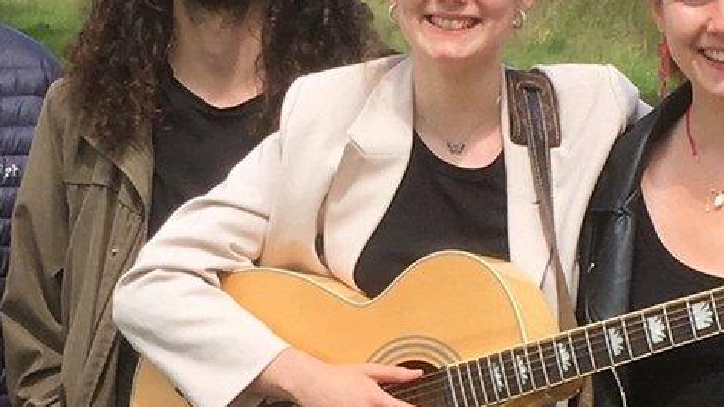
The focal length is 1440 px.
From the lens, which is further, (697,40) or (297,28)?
(297,28)

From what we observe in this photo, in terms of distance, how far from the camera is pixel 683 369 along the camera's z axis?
8.37 feet

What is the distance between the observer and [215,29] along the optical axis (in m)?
3.27

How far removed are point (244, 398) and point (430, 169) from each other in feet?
2.04

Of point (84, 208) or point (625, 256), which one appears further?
point (84, 208)

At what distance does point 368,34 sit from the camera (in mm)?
3566

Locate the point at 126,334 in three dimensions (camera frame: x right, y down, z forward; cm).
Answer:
(-50, 28, 305)

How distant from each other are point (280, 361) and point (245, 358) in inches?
2.9

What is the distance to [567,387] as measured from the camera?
2.66 meters

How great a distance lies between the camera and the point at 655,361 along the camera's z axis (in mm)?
2589

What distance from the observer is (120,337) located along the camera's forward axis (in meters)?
3.18

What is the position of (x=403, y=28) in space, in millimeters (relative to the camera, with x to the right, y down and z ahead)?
(83, -350, 2864)

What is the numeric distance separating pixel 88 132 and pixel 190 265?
16.1 inches

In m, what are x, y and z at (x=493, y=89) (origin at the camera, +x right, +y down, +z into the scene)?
(0.26, -0.23, 2.89)

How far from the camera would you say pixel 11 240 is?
317 centimetres

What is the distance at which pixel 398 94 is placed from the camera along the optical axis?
2981 millimetres

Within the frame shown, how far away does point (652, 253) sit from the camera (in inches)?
102

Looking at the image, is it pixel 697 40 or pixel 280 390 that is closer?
pixel 697 40

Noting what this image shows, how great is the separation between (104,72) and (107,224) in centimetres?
34

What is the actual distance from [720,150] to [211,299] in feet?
3.54

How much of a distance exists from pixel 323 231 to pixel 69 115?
65cm
